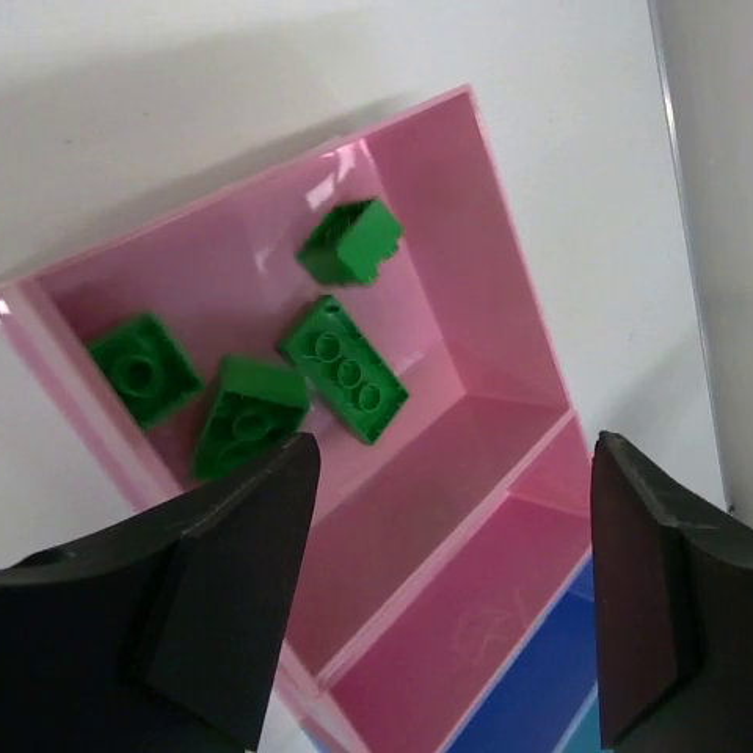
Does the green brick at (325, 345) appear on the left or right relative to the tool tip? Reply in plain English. Left, as far as I can tell.
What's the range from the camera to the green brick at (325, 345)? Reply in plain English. About 256 millimetres from the camera.
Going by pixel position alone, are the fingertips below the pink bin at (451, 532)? No.
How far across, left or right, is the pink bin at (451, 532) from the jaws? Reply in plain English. 4 millimetres right or so.
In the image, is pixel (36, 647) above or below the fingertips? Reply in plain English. In the image, pixel (36, 647) is below the fingertips.
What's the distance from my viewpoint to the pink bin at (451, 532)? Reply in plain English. The depth is 244 millimetres.
